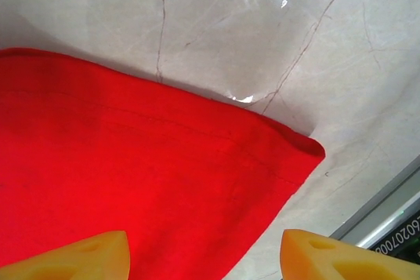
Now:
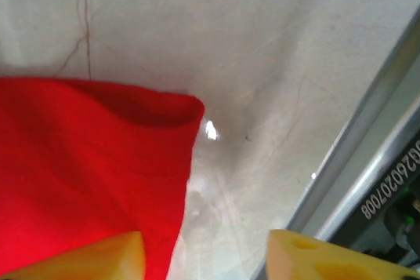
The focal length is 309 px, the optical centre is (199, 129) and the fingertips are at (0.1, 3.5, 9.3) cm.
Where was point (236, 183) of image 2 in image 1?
[302, 204]
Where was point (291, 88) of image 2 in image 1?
[367, 149]
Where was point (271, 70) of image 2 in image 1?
[361, 136]
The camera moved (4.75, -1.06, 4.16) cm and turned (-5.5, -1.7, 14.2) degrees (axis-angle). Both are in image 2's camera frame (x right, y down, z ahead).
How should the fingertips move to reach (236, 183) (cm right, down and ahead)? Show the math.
Same point in image 1: (302, 204)
Lens distortion: small
With the camera's turn undone = (302, 204) rotated by (5.5, 1.7, -14.2) degrees = (322, 146)
Disparity in x = 322 − 236 = 86 px
Pixels from centre = 322 − 199 = 123 px
Depth = (focal length × move right − pixels from centre × move ahead) / disparity = (309 × 4.75 − 123 × 4.16) / 86 = (1467.75 − 511.68) / 86 = 956.07 / 86 = 11.1 cm
Right of the camera = (x − centre x) × depth / focal length = (236 − 199) × 11.1 / 309 = 1.3 cm
Down from the camera = (y − centre y) × depth / focal length = (183 − 129) × 11.1 / 309 = 1.9 cm
Offset = (right, down, depth) − fingertips = (1.3, 1.9, 11.1) − (0.1, 3.5, 9.3) = (1.2, -1.6, 1.8) cm
Would closing now pinch that exact spot? no
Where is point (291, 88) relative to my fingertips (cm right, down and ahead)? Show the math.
Same point in image 1: (367, 149)
Lens distortion: small
With the camera's turn undone = (367, 149) rotated by (5.5, 1.7, -14.2) degrees = (376, 76)
Disparity in x = 376 − 291 = 85 px
Pixels from centre = 376 − 199 = 177 px
Depth = (focal length × move right − pixels from centre × move ahead) / disparity = (309 × 4.75 − 177 × 4.16) / 85 = (1467.75 − 736.32) / 85 = 731.43 / 85 = 8.6 cm
Right of the camera = (x − centre x) × depth / focal length = (291 − 199) × 8.6 / 309 = 2.6 cm
Down from the camera = (y − centre y) × depth / focal length = (88 − 129) × 8.6 / 309 = -1.1 cm
Offset = (right, down, depth) − fingertips = (2.6, -1.1, 8.6) − (0.1, 3.5, 9.3) = (2.5, -4.6, -0.7) cm
Would closing now pinch that exact spot? no
